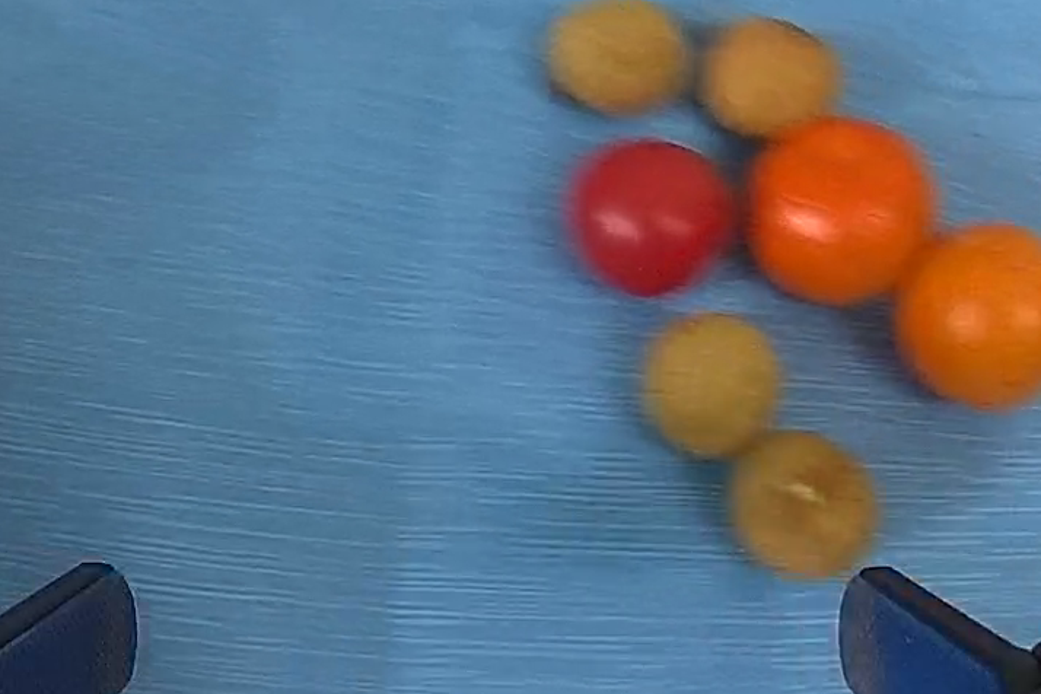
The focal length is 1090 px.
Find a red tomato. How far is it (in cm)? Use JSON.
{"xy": [652, 217], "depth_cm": 20.0}
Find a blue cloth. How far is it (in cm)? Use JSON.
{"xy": [91, 72], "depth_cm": 21.3}
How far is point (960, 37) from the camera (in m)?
0.24
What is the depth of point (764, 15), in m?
0.23
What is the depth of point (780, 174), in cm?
20.1
